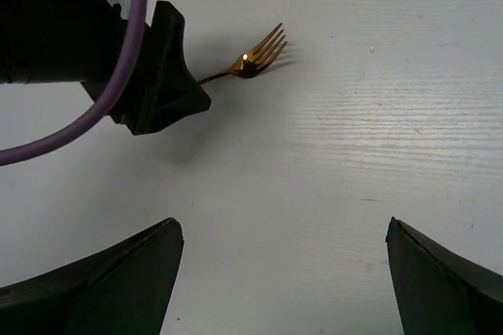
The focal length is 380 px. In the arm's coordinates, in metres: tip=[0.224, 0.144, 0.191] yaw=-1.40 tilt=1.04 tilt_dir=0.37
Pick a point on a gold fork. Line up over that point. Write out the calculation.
Gold fork: pixel (255, 60)
Where the gripper would land: (363, 229)
Offset right in the picture ~ -0.098 m
Offset up in the picture ~ 0.158 m
Picture right, in the arm's axes = (cos(yaw), sin(yaw)) = (cos(-1.40), sin(-1.40)) = (0.170, -0.985)
Picture up, in the arm's axes = (-sin(yaw), cos(yaw)) = (0.985, 0.170)
Move = offset right * picture right + offset up * picture up = -0.098 * (0.170, -0.985) + 0.158 * (0.985, 0.170) = (0.139, 0.123) m
New position = tip + move = (0.224, 0.144) + (0.139, 0.123) = (0.363, 0.267) m
Length of the move = sqrt(0.139**2 + 0.123**2) = 0.186 m
Lined up before the move (within 0.02 m)? 0.186 >= 0.02, so no
